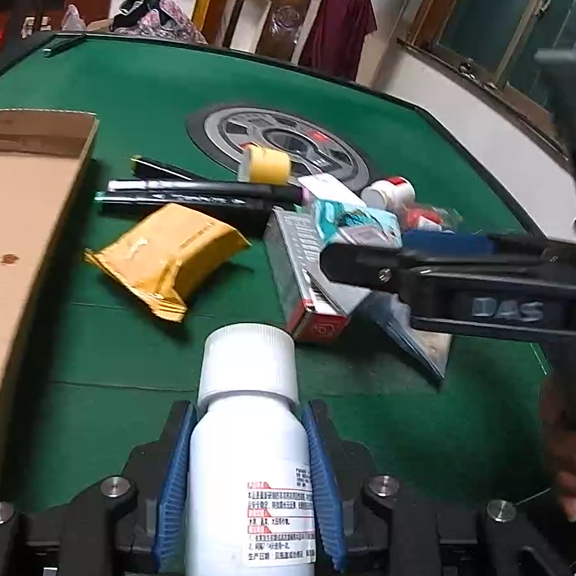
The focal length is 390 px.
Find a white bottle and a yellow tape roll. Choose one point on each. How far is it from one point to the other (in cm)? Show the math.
White bottle: at (249, 488), depth ≈ 8.8 cm
Yellow tape roll: at (263, 165), depth ≈ 29.7 cm
Offset in the image plane ≈ 15.7 cm
Depth offset = 29.7 − 8.8 = 20.9 cm
Distance = √(offset in the image plane² + depth offset²) = √(15.7² + 20.9²) = 26.1 cm
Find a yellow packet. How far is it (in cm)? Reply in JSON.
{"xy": [163, 257], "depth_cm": 21.8}
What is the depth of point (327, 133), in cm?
48.0
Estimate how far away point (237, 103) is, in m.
0.472
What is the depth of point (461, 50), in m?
1.469
